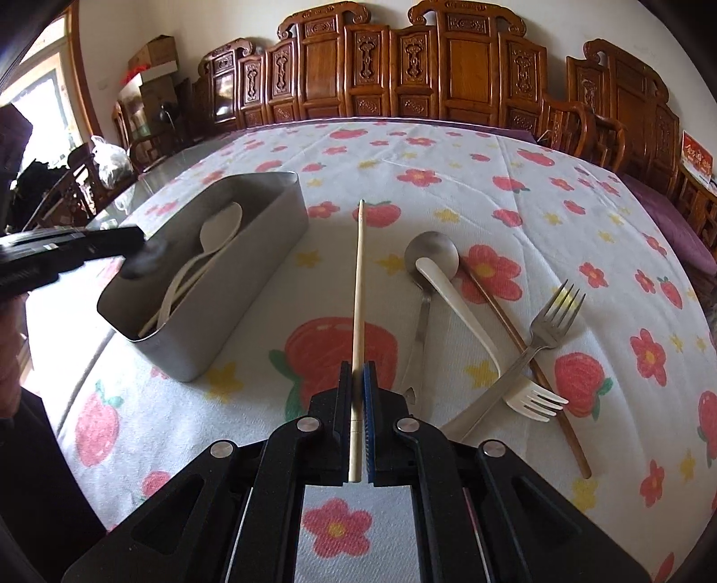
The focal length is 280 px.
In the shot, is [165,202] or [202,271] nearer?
[202,271]

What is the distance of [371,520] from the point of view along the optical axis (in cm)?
10.5

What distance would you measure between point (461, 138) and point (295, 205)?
0.41 meters

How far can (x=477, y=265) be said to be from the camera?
0.691 ft

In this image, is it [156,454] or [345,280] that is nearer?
[156,454]

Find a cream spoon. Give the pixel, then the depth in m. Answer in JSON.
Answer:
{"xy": [457, 310], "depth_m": 0.177}

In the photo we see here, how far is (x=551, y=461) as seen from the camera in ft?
0.35

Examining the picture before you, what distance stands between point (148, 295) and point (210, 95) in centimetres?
185.7

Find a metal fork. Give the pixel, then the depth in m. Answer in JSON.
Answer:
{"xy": [551, 323], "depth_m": 0.164}

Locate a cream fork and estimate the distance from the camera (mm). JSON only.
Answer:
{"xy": [529, 397], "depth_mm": 131}

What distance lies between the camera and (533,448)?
11.5cm

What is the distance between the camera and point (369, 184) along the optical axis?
32.0 centimetres

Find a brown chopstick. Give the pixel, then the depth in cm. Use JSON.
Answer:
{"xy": [516, 341], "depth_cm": 16.1}

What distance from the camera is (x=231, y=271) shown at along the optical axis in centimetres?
17.7

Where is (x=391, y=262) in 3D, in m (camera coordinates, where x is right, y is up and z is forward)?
(0.028, 0.033, 0.222)

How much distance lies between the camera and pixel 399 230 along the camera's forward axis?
0.25 metres

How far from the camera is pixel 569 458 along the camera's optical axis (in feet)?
0.34

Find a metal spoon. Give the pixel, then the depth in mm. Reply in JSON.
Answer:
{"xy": [433, 254], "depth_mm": 205}

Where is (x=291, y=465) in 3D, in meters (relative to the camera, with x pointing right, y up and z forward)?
(-0.017, -0.042, 0.062)

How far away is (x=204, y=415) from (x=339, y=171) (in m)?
0.34

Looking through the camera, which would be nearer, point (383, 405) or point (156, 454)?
point (383, 405)

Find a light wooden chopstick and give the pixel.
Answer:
(359, 278)

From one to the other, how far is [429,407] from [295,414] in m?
0.08
